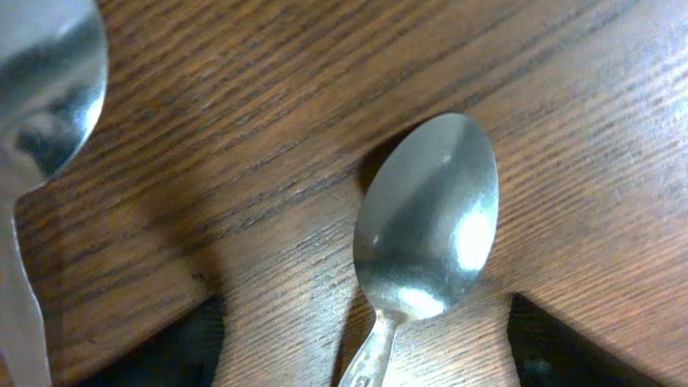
**How do I reposition the tool tip sideways and up or down so it's aimed at the metal spoon seen at (52, 29)? A rough figure will do.**
left 57 millimeters; up 67 millimeters

**the move, not forward, that aims the claw at the shiny spoon seen at (427, 218)? A rough figure will do.**
right 13 millimeters; up 32 millimeters

**At what distance from the camera does the metal spoon seen at (52, 29) appear? A rough figure will do.**
68 millimeters

**From the camera, how far is the shiny spoon seen at (427, 218)? A rough figure will do.**
77 millimeters

